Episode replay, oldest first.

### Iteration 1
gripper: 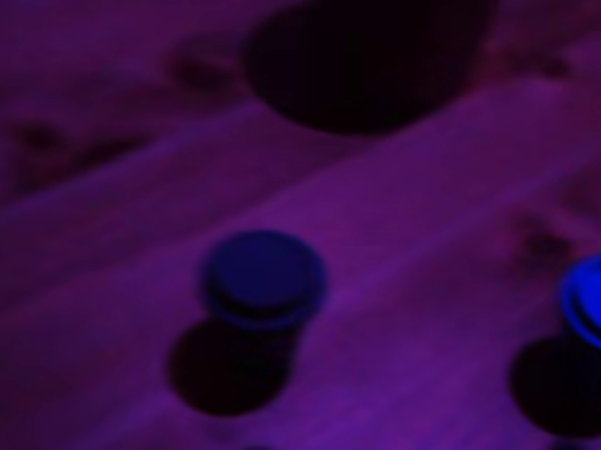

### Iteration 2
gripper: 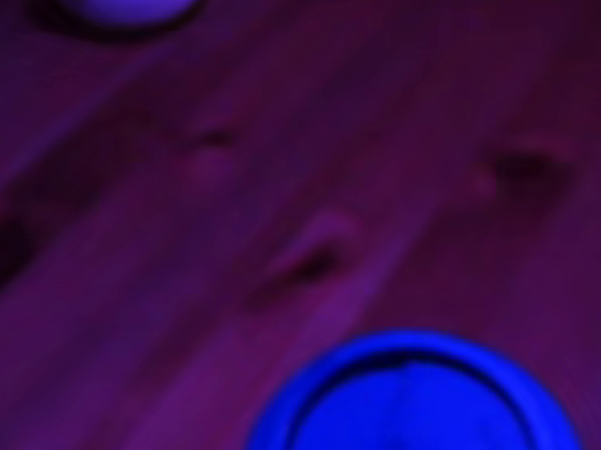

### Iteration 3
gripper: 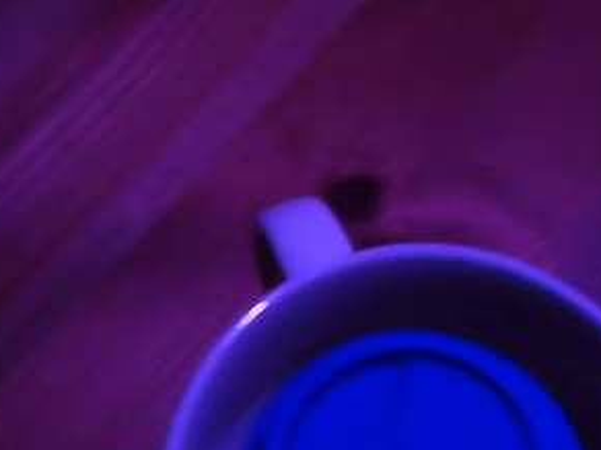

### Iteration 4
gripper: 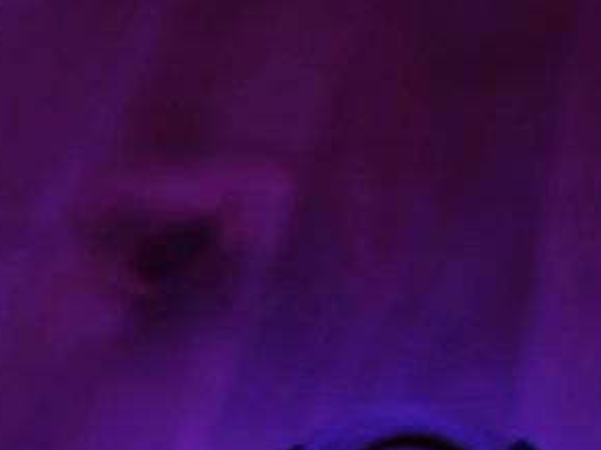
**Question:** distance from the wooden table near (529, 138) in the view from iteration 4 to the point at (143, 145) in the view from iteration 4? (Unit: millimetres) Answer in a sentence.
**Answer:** In the real scene, the wooden table near (529, 138) in the view from iteration 4 and the point at (143, 145) in the view from iteration 4 are separated by 76mm, point to point.

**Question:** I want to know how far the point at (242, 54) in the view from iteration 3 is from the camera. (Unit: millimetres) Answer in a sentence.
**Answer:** Seen from the camera, the point at (242, 54) in the view from iteration 3 lies at a depth of 276mm.

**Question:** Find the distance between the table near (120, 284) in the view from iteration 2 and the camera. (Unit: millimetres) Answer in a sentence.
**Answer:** The distance between the lens and the table near (120, 284) in the view from iteration 2 is 393mm.

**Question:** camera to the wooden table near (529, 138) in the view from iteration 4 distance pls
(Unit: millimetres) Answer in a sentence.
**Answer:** The wooden table near (529, 138) in the view from iteration 4 has a depth from the camera of 182mm.

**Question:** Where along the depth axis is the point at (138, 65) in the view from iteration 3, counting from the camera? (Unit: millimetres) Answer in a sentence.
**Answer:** The point at (138, 65) in the view from iteration 3 is at a depth of 274mm.

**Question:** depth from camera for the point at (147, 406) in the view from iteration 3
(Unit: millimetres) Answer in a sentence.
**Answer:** The camera sees the point at (147, 406) in the view from iteration 3 at a depth of 226mm.

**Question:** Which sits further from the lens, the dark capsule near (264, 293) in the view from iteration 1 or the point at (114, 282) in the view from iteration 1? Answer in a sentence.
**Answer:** Between the point at (114, 282) in the view from iteration 1 and the dark capsule near (264, 293) in the view from iteration 1, the more distant from the lens is the point at (114, 282) in the view from iteration 1.

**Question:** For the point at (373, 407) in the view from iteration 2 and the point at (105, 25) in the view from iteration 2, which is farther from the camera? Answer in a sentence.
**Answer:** Comparing the point at (105, 25) in the view from iteration 2 and the point at (373, 407) in the view from iteration 2, the more distant object is the point at (105, 25) in the view from iteration 2.

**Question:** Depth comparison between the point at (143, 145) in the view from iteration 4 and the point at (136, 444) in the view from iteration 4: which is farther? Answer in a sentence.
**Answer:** Between the point at (143, 145) in the view from iteration 4 and the point at (136, 444) in the view from iteration 4, the one lying at greater depth is the point at (143, 145) in the view from iteration 4.

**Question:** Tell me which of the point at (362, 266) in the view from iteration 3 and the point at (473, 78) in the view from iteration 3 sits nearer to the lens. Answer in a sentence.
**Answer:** Between the point at (362, 266) in the view from iteration 3 and the point at (473, 78) in the view from iteration 3, the one that comes first in depth is the point at (362, 266) in the view from iteration 3.

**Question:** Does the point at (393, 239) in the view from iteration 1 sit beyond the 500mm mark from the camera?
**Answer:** no

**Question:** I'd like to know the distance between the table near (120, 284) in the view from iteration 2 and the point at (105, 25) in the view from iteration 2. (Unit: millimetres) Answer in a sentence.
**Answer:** The table near (120, 284) in the view from iteration 2 and the point at (105, 25) in the view from iteration 2 sit about 182mm from each other.

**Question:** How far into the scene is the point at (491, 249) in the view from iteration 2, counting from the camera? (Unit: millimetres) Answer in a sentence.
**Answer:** The camera is separated from the point at (491, 249) in the view from iteration 2 by 385mm.

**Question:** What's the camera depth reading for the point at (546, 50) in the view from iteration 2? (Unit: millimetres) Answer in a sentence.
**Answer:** The point at (546, 50) in the view from iteration 2 appears at a camera distance of 477mm.

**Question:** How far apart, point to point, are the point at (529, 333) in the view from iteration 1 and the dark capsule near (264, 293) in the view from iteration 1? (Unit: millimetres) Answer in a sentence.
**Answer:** From the point at (529, 333) in the view from iteration 1 to the dark capsule near (264, 293) in the view from iteration 1 it is 100mm.

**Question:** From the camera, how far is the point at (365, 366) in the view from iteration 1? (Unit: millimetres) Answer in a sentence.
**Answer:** In camera coordinates, the point at (365, 366) in the view from iteration 1 has a depth of 296mm.

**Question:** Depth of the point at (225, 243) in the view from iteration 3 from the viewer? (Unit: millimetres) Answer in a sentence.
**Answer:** The camera sees the point at (225, 243) in the view from iteration 3 at a depth of 246mm.

